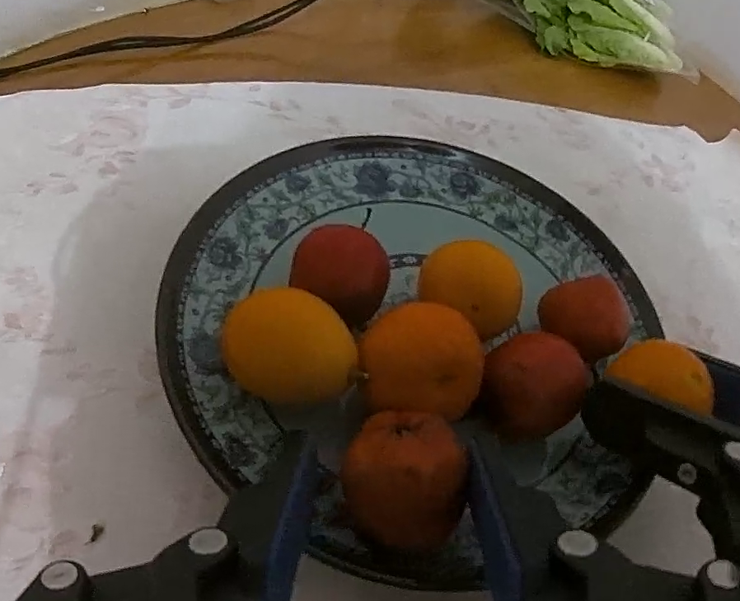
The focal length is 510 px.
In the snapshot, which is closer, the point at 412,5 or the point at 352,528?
the point at 352,528

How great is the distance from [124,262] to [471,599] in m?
0.162

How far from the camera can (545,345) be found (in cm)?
13.7

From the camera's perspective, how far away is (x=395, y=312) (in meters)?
0.133

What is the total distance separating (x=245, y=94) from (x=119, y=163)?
89mm

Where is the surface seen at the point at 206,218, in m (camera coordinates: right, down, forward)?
(-0.056, -0.028, 0.166)

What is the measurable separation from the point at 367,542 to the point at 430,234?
123mm

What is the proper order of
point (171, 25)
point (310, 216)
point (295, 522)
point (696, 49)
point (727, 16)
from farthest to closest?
point (696, 49) → point (727, 16) → point (171, 25) → point (310, 216) → point (295, 522)

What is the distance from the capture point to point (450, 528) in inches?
4.25

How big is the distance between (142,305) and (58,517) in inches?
3.03

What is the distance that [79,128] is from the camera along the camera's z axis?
0.221 m

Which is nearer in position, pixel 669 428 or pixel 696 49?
pixel 669 428

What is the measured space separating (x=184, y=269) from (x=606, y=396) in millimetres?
130

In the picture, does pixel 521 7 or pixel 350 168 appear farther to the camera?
pixel 521 7

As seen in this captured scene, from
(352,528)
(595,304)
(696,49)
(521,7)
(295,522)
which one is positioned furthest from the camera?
(696,49)

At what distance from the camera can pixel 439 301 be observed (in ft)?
0.485

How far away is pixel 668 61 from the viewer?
378mm

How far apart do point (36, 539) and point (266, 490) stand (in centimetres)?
8.0

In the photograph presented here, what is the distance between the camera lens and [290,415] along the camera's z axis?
0.465 ft

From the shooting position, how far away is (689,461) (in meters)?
0.094

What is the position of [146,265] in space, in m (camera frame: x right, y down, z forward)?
(-0.082, -0.013, 0.172)

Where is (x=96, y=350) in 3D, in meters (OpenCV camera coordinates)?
(-0.090, 0.016, 0.148)

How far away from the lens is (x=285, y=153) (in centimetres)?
19.2
